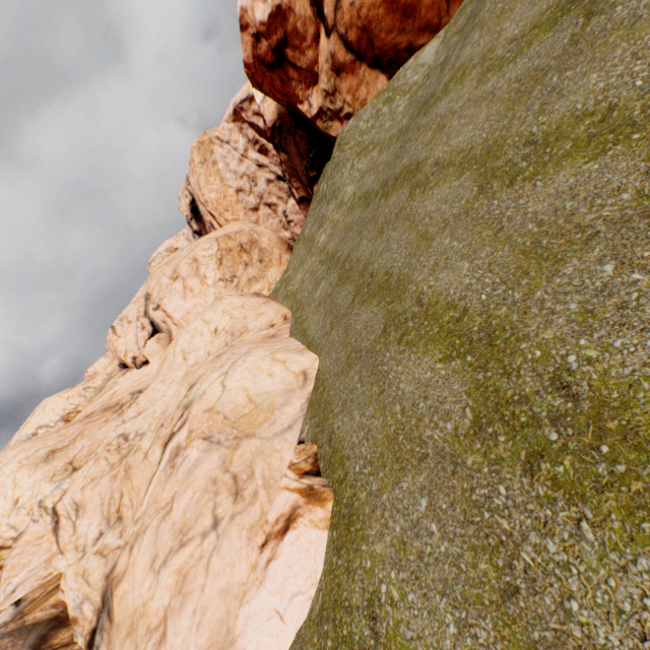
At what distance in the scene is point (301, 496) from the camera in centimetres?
548

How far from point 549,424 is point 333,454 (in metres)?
3.81

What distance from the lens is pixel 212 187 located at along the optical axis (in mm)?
62219

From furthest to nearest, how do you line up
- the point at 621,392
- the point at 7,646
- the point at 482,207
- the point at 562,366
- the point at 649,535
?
the point at 7,646 → the point at 482,207 → the point at 562,366 → the point at 621,392 → the point at 649,535

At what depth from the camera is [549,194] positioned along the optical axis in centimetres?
438

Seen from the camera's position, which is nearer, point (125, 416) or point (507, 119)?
point (507, 119)

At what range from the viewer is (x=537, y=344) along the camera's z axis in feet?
11.3

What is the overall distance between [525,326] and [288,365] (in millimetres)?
7238

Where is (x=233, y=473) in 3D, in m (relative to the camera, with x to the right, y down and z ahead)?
(-2.26, 3.65, 7.98)

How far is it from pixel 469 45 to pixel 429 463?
39.5 feet

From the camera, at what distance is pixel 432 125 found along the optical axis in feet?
31.8

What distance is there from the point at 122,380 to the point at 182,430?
27.8 meters

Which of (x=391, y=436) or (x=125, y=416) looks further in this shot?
(x=125, y=416)

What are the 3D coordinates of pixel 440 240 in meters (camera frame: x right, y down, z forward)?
(2.22, -1.63, 6.25)

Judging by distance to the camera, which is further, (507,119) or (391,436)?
(507,119)

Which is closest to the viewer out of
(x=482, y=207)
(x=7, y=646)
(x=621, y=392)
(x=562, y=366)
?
(x=621, y=392)

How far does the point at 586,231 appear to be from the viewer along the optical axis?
360 centimetres

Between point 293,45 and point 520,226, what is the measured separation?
25590 mm

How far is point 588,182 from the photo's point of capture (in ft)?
12.8

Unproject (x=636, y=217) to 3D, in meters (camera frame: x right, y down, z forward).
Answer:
(3.08, -1.06, 3.21)

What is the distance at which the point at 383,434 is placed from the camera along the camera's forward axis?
484cm

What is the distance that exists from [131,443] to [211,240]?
1966 cm

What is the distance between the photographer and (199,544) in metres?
6.98
